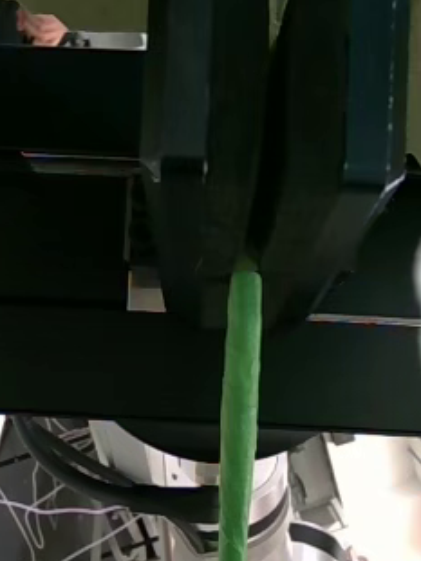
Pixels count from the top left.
Please tell me the depth of point x=67, y=520 as seen from the camera. Measure in inches. Number only.
149.1
For this image, determine the depth of point x=17, y=377. Measure in inches. Number only.
5.3
Distance of point x=2, y=101 from the lens in inches? Number only.
5.1
What's the camera depth reading for point x=84, y=386 in inches? Number only.
5.3
From where this photo was taken, how far away is point x=192, y=356 in inches? Number only.
5.2
From the camera, how far is point x=109, y=199 in inches? Number only.
5.0
What's the depth to point x=138, y=233 in inches? Number only.
5.0
